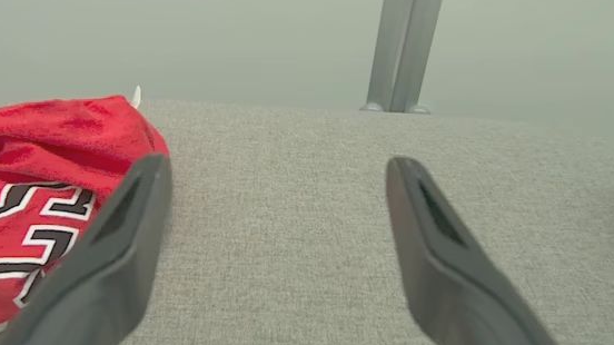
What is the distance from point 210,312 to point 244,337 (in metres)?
0.021

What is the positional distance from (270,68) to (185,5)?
145 mm

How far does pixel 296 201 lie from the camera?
0.335 meters

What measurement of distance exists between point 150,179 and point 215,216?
22.5cm

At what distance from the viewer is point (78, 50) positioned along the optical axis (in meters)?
0.717

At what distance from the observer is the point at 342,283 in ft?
0.925

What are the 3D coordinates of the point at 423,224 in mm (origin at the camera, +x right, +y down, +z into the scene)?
(18, 8, 89)

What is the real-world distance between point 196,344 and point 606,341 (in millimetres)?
193

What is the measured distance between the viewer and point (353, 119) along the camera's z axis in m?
0.450

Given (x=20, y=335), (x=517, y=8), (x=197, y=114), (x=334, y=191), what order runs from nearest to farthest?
(x=20, y=335), (x=334, y=191), (x=197, y=114), (x=517, y=8)

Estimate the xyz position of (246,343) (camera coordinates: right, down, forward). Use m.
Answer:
(-0.027, 0.077, 0.246)

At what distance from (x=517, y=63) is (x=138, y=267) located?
0.791 m

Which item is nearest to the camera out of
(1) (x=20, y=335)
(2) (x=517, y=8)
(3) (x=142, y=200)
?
(1) (x=20, y=335)

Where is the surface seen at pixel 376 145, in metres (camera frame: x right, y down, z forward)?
(0.052, -0.021, 0.415)

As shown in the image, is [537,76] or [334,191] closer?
[334,191]

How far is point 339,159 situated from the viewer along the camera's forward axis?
38.5 centimetres

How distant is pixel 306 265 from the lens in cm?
29.0

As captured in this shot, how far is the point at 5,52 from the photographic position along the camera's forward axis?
709 mm

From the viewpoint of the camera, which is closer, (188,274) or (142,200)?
(142,200)

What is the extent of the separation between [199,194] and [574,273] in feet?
0.711

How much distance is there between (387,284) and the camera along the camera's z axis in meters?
0.284

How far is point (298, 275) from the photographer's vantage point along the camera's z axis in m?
0.282

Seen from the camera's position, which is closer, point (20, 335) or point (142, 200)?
point (20, 335)
